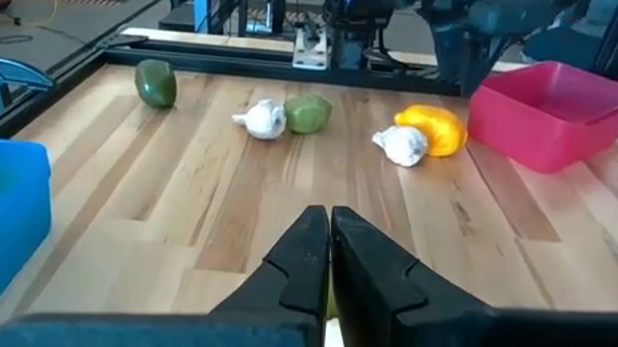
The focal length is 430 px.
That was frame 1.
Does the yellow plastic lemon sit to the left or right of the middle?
right
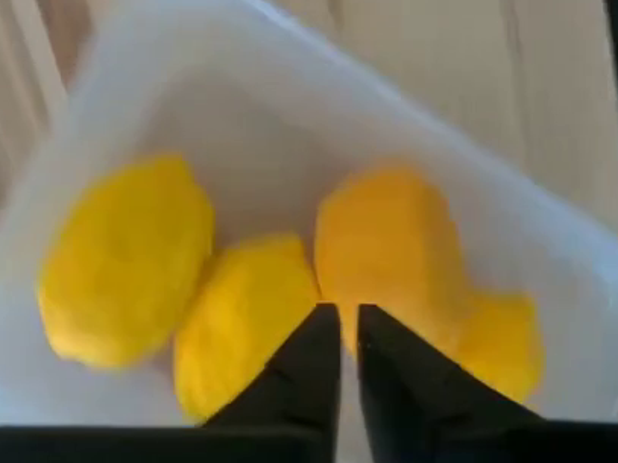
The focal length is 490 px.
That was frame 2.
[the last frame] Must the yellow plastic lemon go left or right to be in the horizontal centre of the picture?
right
